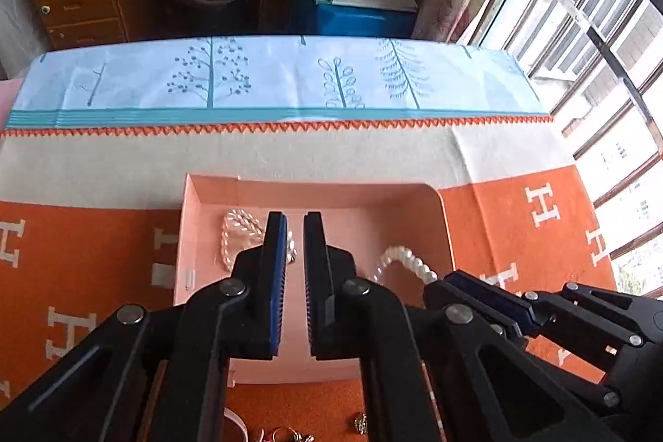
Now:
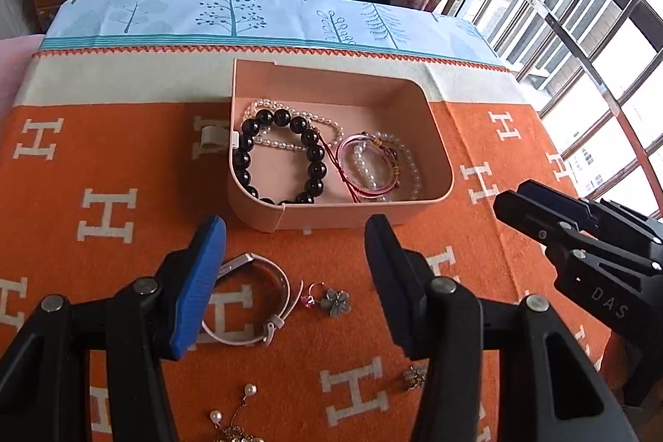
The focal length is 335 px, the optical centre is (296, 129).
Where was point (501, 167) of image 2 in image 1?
[531, 265]
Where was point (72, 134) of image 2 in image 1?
[34, 241]
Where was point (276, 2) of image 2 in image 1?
[268, 52]
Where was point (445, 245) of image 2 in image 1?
hidden
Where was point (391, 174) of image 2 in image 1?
hidden
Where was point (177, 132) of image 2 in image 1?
[137, 247]
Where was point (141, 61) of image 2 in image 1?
[101, 148]
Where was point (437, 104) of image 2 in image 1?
[461, 189]
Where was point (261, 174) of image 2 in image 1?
hidden
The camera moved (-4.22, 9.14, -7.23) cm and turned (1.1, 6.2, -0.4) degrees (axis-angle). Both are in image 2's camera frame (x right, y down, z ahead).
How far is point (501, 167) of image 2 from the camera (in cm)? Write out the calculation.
Same point in image 1: (531, 265)
Lens distortion: too large to triangulate
Estimated depth ≈ 33.0 cm
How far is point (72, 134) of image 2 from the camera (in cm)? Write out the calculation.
Same point in image 1: (34, 241)
Lens distortion: too large to triangulate
Estimated depth ≈ 25.0 cm
